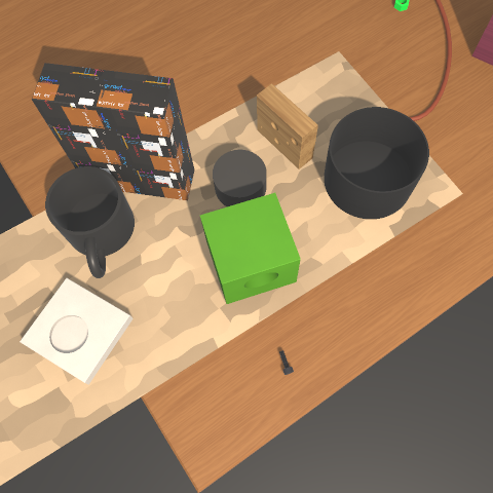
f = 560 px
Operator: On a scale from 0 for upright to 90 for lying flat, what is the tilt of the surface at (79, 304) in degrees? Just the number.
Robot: 90
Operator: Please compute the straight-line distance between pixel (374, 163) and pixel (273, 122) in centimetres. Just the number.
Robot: 11.9
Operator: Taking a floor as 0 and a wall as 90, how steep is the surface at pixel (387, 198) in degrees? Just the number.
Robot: 90
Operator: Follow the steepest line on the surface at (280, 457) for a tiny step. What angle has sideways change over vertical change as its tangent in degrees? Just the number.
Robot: 90
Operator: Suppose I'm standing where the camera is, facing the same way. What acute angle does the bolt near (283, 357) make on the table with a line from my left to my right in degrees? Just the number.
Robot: 72
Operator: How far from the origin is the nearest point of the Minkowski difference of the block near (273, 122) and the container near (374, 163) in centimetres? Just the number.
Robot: 1.6
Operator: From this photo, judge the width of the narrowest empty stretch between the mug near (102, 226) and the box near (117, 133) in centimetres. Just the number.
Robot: 0.5
